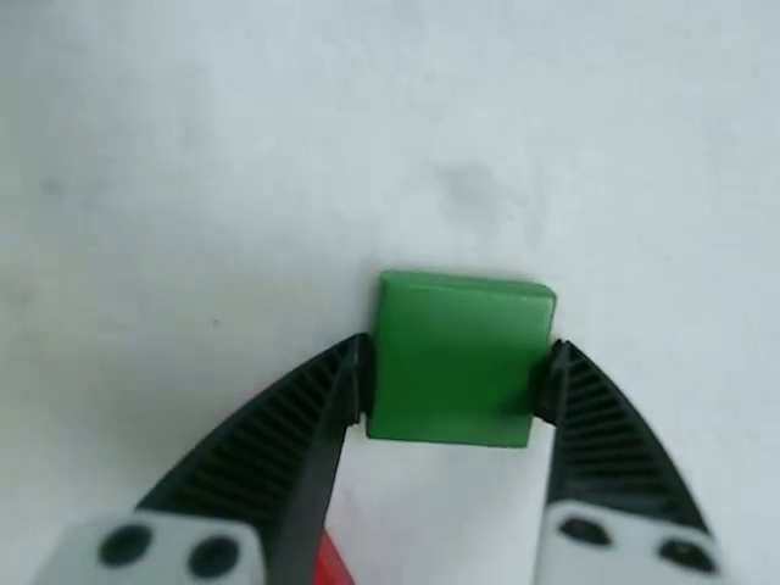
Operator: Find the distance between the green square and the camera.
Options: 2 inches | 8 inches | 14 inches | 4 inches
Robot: 4 inches
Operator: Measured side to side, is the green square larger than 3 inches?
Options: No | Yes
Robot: No
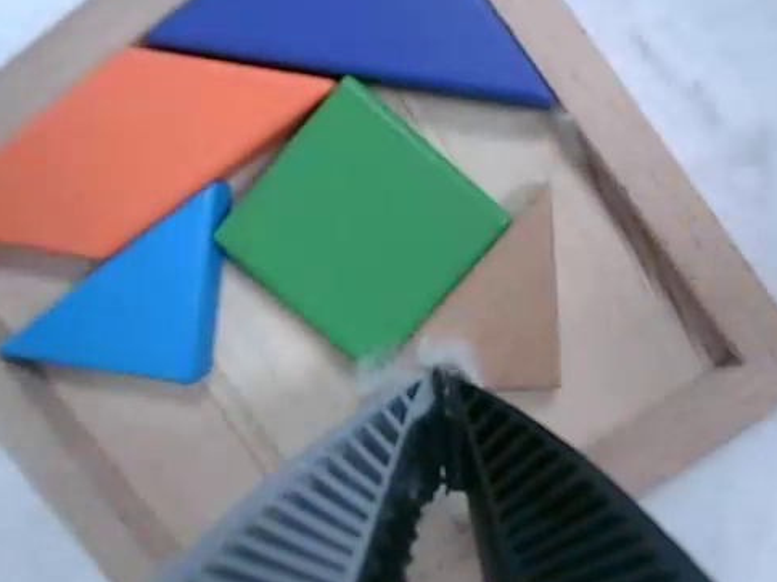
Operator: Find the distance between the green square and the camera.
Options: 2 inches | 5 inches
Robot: 5 inches
